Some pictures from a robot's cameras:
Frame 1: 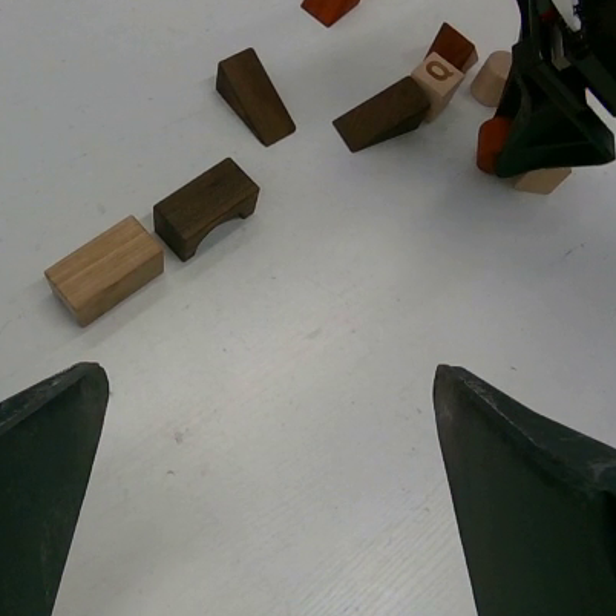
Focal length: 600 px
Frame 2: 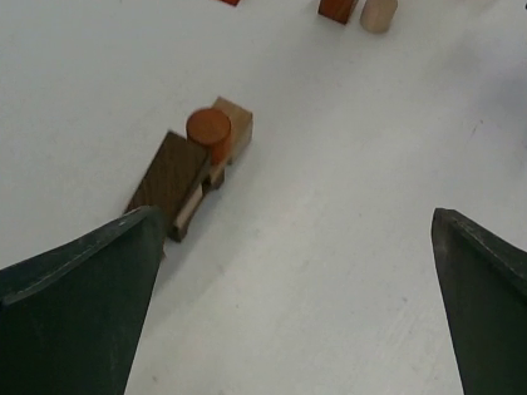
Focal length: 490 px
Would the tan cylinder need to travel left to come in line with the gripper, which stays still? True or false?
true
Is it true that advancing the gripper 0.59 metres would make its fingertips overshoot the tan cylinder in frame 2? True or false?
true
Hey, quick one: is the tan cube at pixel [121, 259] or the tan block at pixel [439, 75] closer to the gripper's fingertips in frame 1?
tan cube
